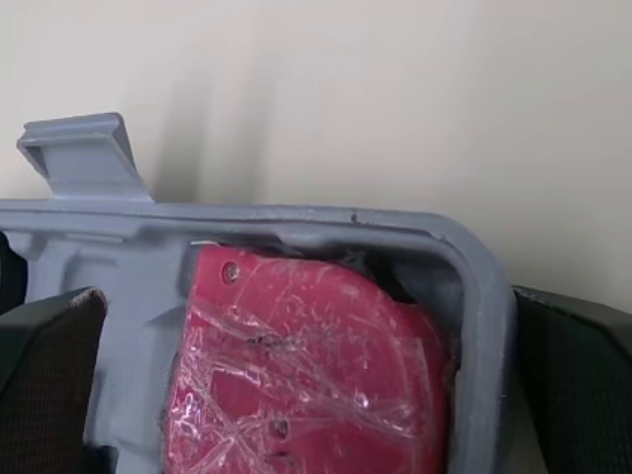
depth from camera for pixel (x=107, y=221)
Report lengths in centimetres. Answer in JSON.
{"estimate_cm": 14.1}
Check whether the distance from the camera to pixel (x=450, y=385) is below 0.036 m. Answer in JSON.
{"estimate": false}
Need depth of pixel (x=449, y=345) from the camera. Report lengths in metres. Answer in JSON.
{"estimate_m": 0.094}
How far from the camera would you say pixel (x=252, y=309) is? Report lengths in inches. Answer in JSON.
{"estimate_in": 4.3}
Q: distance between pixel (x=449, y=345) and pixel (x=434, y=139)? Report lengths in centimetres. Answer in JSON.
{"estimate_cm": 4.3}
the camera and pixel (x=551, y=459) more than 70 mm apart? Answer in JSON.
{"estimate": true}
